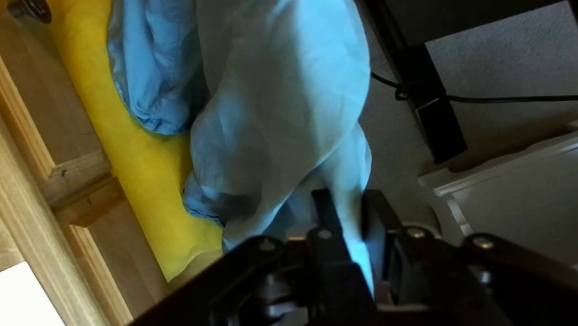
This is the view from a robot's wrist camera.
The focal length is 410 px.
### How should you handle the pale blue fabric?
Hold it firmly but move slowly so that it doesn't snag or tear.

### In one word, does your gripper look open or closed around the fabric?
Closed

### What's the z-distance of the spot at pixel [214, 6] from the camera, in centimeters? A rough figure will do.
20 centimeters

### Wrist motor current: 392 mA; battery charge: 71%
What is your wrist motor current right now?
It is 392 mA.

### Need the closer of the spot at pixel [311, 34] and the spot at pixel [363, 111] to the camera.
the spot at pixel [311, 34]

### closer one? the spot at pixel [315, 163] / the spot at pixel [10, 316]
the spot at pixel [315, 163]

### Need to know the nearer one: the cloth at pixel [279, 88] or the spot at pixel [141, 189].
the cloth

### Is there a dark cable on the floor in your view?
Yes, a dark cable runs across the floor.

